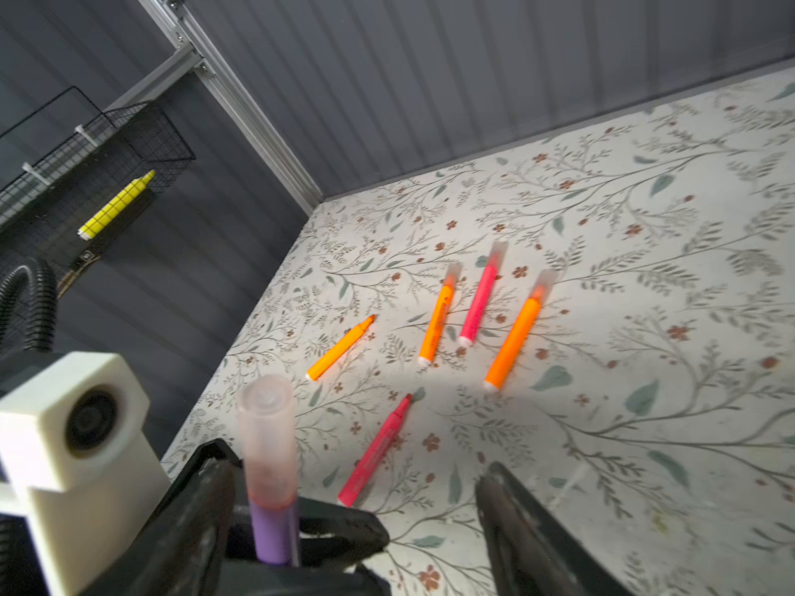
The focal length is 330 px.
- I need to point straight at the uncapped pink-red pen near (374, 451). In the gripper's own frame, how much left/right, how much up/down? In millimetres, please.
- 21 millimetres right / 197 millimetres down.
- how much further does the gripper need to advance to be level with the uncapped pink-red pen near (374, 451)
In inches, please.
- 6.7 inches.
